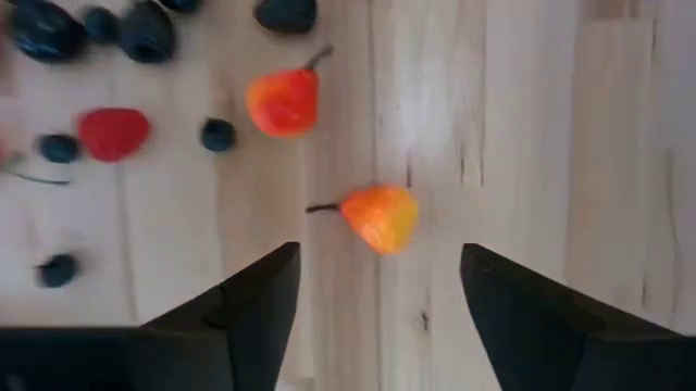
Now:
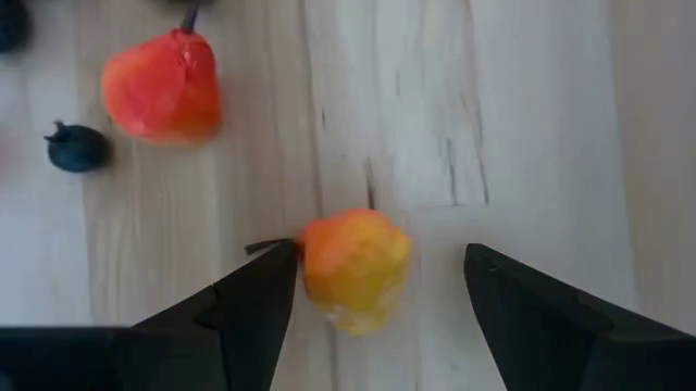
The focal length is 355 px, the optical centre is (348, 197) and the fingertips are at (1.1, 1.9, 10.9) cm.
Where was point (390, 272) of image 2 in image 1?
[414, 228]
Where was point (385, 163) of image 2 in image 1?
[420, 156]
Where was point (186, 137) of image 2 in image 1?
[293, 133]
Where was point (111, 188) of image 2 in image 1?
[234, 162]
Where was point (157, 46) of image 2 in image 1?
[289, 79]
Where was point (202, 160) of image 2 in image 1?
[298, 146]
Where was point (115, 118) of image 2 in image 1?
[257, 122]
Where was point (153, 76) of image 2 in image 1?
[286, 98]
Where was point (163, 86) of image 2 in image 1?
[291, 104]
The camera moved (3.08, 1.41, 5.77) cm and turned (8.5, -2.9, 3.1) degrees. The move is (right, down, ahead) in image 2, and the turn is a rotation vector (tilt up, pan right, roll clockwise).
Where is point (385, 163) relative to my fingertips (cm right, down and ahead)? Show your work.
Same point in image 1: (420, 156)
Lens distortion: small
Corrected for the turn = (420, 156) rotated by (-8.5, 2.9, -3.1) degrees = (437, 204)
Parallax in x = 437 - 385 = 52 px
Pixels from centre = 437 - 348 = 89 px
Depth = (focal length · move right - pixels from centre · move ahead) / parallax = (355 · 3.08 - 89 · 5.77) / 52 = (1093.4 - 513.53) / 52 = 579.87 / 52 = 11.2 cm
Right of the camera = (x - centre x) · depth / focal length = (385 - 348) · 11.2 / 355 = 1.2 cm
Down from the camera = (y - centre y) · depth / focal length = (163 - 197) · 11.2 / 355 = -1.1 cm
From the fingertips = (right, down, depth) - fingertips = (1.2, -1.1, 11.2) - (1.1, 1.9, 10.9) = (0.1, -3.0, 0.3) cm
Is that point where the fingertips would close? no
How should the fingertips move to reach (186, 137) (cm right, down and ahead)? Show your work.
Same point in image 1: (293, 133)
Lens distortion: small
Corrected for the turn = (293, 133) rotated by (-8.5, 2.9, -3.1) degrees = (310, 189)
Parallax in x = 310 - 186 = 124 px
Pixels from centre = 310 - 348 = -38 px
Depth = (focal length · move right - pixels from centre · move ahead) / parallax = (355 · 3.08 - (-38) · 5.77) / 124 = (1093.4 - (-219.26)) / 124 = 1312.66 / 124 = 10.6 cm
Right of the camera = (x - centre x) · depth / focal length = (186 - 348) · 10.6 / 355 = -4.8 cm
Down from the camera = (y - centre y) · depth / focal length = (137 - 197) · 10.6 / 355 = -1.8 cm
From the fingertips = (right, down, depth) - fingertips = (-4.8, -1.8, 10.6) - (1.1, 1.9, 10.9) = (-5.9, -3.7, -0.3) cm
Is that point where the fingertips would close? no
